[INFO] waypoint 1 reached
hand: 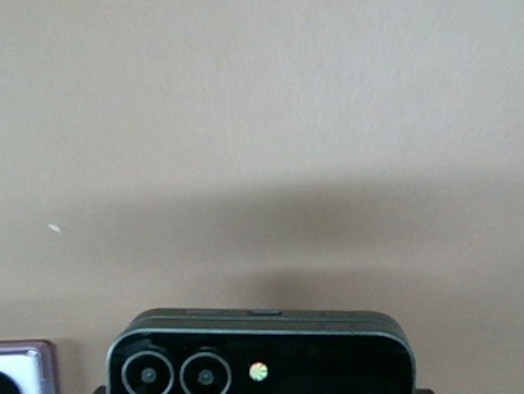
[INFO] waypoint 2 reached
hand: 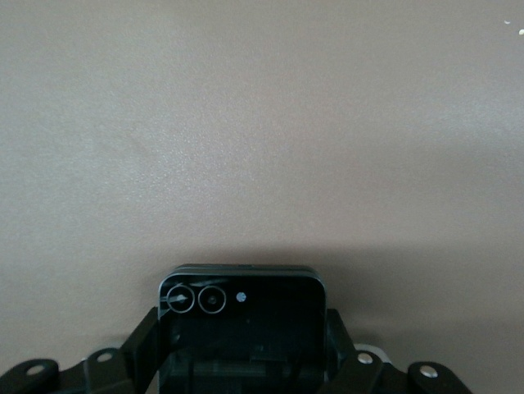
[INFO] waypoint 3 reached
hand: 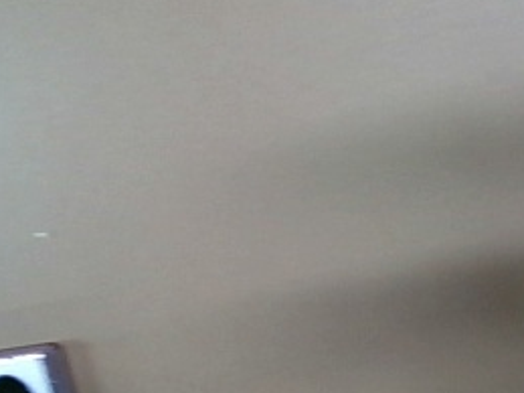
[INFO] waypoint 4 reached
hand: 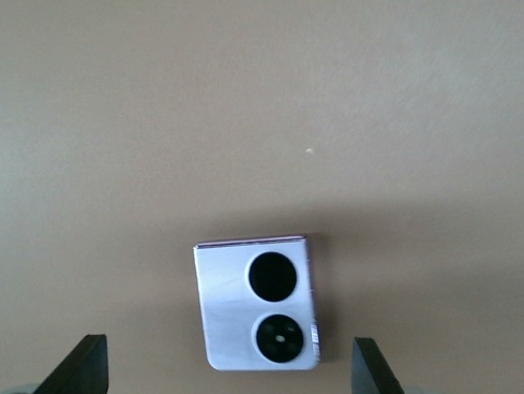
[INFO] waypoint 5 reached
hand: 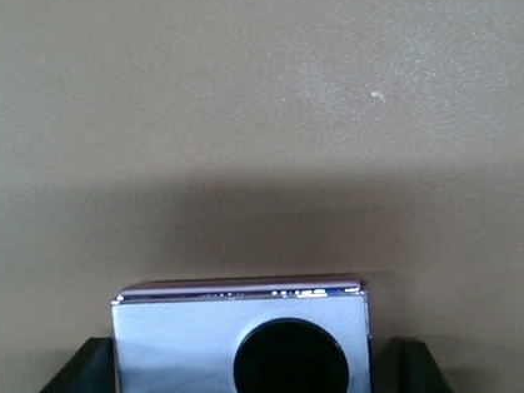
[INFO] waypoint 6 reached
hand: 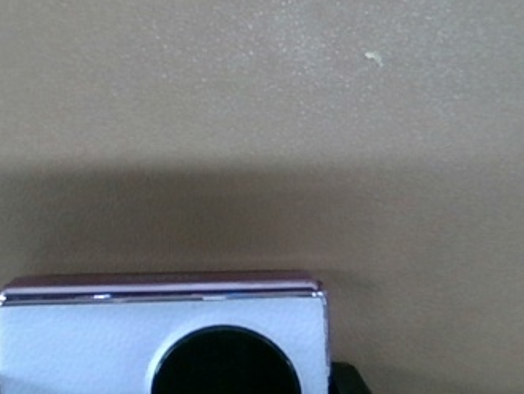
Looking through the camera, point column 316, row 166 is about 0.144 metres away.
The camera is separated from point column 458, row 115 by 0.144 metres.
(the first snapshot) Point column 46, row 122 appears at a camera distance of 0.268 metres.
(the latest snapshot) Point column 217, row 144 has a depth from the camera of 0.143 metres.
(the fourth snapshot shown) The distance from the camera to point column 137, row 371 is 0.303 metres.
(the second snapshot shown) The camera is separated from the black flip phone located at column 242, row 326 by 0.131 metres.
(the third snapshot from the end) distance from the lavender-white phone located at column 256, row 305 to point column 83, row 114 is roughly 0.181 metres
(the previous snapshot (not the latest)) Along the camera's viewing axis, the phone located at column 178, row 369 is 0.142 metres out.
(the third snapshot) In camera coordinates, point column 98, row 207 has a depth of 0.379 metres.
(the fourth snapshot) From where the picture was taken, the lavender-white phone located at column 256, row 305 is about 0.264 metres away.
